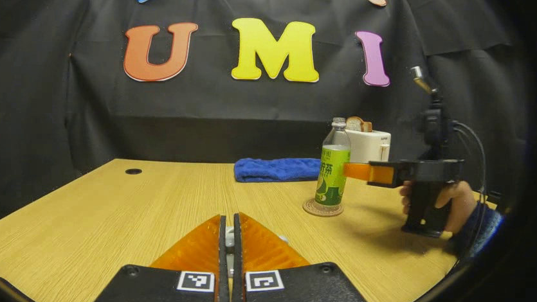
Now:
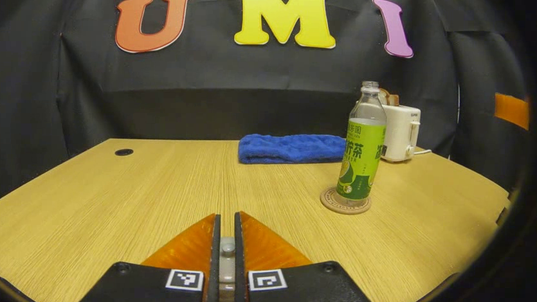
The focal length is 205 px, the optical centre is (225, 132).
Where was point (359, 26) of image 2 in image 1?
[340, 59]
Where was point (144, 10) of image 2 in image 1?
[151, 40]
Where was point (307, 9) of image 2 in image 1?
[295, 46]
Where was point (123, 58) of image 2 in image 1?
[131, 85]
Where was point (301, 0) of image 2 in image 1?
[291, 37]
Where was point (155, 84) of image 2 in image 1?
[161, 111]
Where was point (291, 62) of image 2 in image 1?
[279, 95]
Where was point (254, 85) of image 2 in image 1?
[247, 115]
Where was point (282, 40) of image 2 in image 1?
[273, 75]
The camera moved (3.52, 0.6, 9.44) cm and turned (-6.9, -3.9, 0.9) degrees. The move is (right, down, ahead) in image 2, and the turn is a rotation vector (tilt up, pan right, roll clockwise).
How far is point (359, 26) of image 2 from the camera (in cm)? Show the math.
In image 1: (340, 59)
Lens distortion: too large to triangulate
Depth: about 50.6 cm
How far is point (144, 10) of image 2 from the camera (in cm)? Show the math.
In image 1: (151, 40)
Lens distortion: too large to triangulate
Depth: about 57.1 cm
